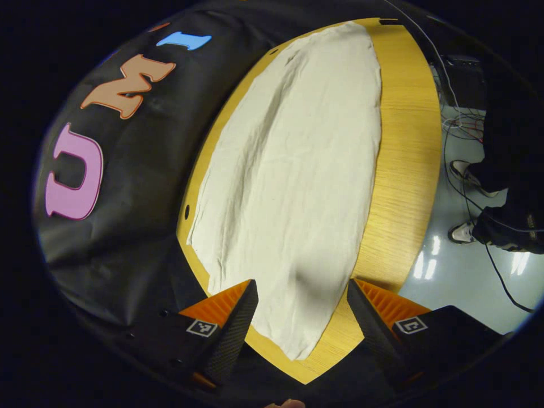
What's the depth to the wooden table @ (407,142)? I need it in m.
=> 0.122
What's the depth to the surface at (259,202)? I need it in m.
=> 0.251
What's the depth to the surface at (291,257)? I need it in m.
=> 0.194
